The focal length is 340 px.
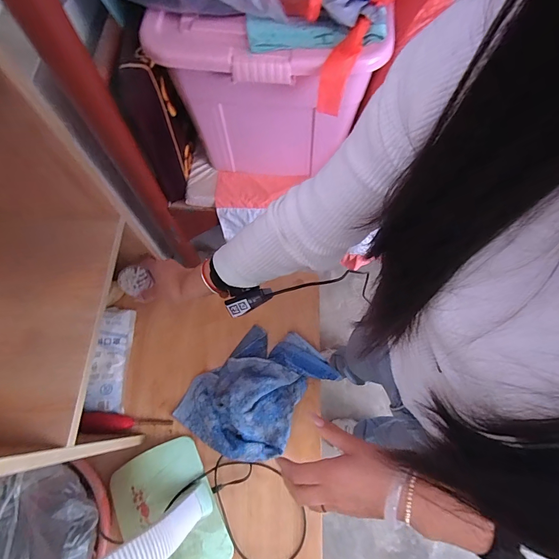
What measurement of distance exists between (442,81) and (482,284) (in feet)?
0.425

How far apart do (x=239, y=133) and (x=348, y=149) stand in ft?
2.203

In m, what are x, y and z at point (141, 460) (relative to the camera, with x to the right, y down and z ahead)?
(-0.231, 0.300, 0.561)

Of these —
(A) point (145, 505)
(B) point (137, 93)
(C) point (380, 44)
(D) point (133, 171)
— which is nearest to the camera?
(A) point (145, 505)

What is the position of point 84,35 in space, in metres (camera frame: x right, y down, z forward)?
(-0.485, -0.605, 0.832)

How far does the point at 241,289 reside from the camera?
1.641 ft

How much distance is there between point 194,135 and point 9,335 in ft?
2.591

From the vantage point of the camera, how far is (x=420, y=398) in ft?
1.098

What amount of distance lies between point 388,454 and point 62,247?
0.484 meters

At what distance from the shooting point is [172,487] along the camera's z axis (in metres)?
0.547

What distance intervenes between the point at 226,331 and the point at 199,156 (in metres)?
0.648

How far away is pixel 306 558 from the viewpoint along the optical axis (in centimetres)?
54.8

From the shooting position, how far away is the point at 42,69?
668 millimetres

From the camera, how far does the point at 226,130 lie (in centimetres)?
87.7

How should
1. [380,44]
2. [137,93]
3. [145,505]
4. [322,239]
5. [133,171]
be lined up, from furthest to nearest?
1. [133,171]
2. [137,93]
3. [380,44]
4. [145,505]
5. [322,239]

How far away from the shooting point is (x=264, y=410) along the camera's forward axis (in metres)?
0.580

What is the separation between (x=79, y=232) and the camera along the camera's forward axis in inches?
18.93

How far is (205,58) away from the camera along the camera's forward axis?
2.137ft

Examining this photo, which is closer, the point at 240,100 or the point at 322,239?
the point at 322,239

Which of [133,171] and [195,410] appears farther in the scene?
[133,171]

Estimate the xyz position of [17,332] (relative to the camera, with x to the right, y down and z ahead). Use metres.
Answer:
(-0.328, 0.066, 0.421)

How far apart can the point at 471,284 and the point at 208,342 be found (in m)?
0.533

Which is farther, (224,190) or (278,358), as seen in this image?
(224,190)
